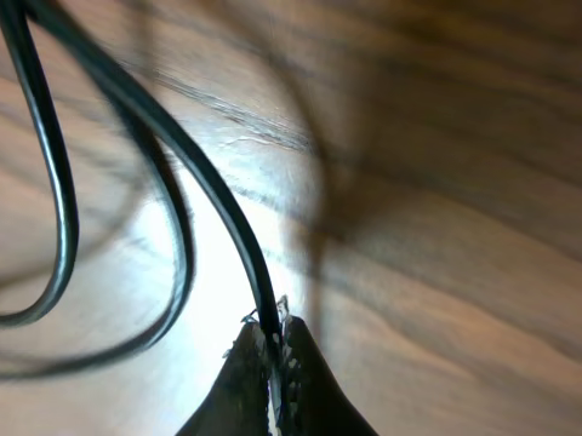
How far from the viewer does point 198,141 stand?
10.3 cm

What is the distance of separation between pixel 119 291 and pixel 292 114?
0.085m

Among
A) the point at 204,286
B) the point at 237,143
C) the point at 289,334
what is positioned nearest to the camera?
the point at 289,334

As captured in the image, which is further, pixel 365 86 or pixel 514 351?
pixel 514 351

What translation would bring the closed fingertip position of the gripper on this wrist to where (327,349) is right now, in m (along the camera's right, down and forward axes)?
(0.018, 0.009, 0.035)

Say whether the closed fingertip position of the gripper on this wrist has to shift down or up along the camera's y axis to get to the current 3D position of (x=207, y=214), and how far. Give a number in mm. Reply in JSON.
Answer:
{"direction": "up", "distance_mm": 35}

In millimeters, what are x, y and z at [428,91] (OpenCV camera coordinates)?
(31, -29, 91)

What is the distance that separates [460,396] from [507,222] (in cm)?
6.4

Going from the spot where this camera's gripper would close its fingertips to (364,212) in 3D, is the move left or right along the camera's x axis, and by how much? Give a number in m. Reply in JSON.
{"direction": "right", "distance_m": 0.026}

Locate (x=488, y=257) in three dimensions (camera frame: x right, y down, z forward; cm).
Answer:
(5.2, 1.0, 10.8)

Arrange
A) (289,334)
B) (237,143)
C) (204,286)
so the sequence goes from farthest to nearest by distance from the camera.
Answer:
(204,286) → (237,143) → (289,334)

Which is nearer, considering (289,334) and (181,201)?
(289,334)

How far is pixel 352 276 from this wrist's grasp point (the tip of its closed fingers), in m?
0.036

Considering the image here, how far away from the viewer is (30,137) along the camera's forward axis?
0.359 ft

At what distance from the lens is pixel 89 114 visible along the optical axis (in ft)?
0.341

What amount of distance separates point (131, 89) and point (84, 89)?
1.5cm

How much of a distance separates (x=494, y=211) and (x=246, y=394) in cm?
7.6

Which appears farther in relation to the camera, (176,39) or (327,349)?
(327,349)

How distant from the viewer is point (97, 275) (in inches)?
5.09

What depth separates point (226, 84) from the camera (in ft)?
0.315

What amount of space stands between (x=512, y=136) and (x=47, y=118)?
0.116 metres

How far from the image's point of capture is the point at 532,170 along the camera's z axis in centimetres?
9.6

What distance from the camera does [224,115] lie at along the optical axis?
0.099 meters

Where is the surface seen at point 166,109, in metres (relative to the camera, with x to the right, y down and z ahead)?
(-0.033, -0.028, 0.101)

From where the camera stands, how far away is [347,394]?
0.138m

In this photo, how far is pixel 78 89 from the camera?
10.1 centimetres

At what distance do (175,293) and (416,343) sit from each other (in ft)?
0.256
